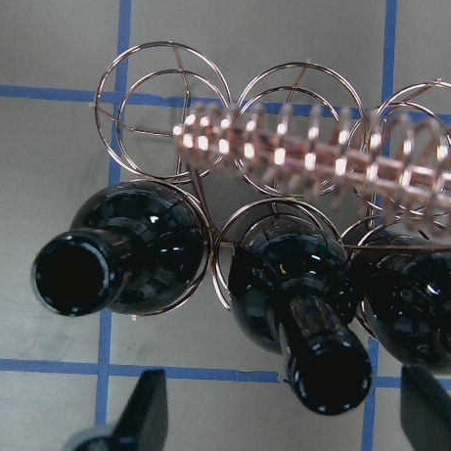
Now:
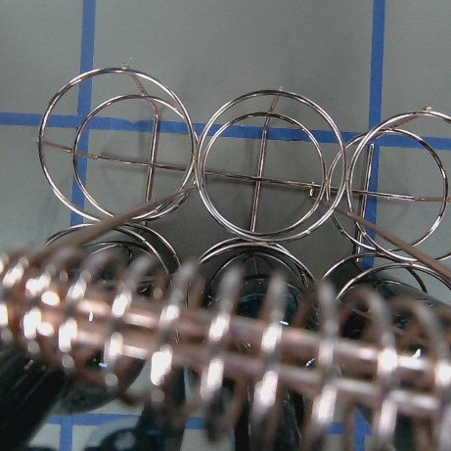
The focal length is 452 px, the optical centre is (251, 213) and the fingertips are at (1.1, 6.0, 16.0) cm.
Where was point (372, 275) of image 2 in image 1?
[384, 232]
